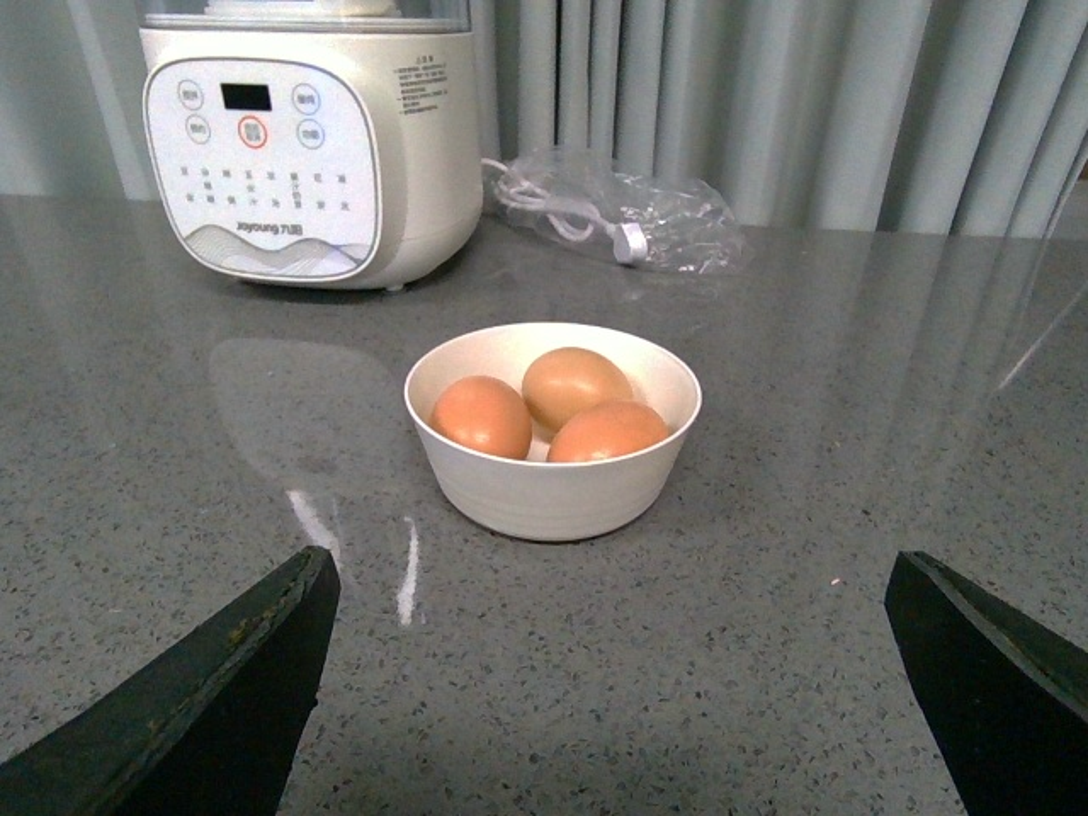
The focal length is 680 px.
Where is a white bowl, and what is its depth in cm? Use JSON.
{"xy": [534, 500], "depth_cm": 23.8}
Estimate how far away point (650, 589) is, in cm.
24.1
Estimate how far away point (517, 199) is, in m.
0.644
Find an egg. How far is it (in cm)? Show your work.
Pixel: (481, 412)
Opposite edges: (440, 399), (531, 429)
Apparent span = √((531 − 440)² + (429 − 399)²) = 96 px
True span ≈ 3.9 cm
Distance = focal length × true span ÷ apparent span = 680 × 3.9 ÷ 96 = 27.6 cm
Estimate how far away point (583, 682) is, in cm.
20.7
